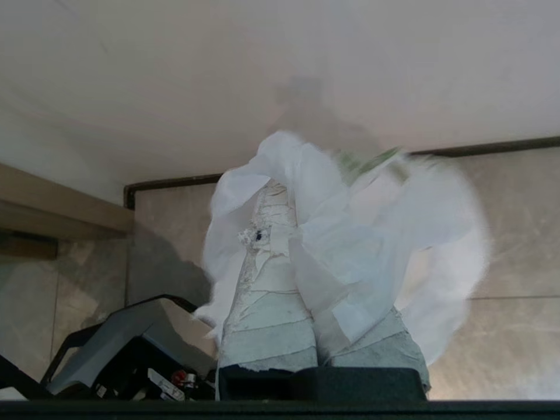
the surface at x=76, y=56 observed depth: 552 millimeters
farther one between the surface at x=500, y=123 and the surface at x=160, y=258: the surface at x=160, y=258
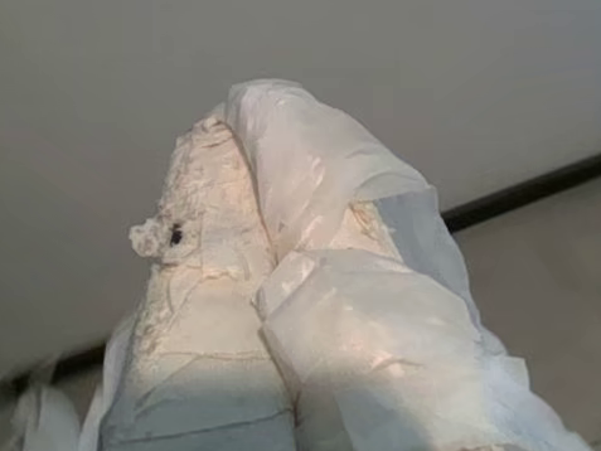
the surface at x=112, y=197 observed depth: 939 millimeters
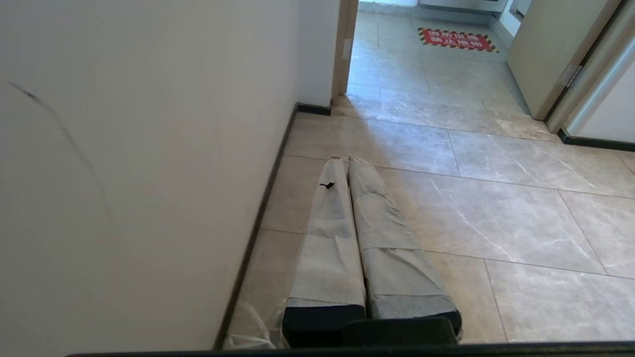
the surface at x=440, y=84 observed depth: 2032 millimeters
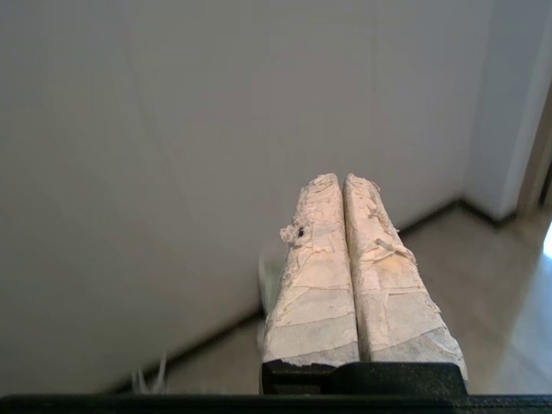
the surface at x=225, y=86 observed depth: 742 millimeters
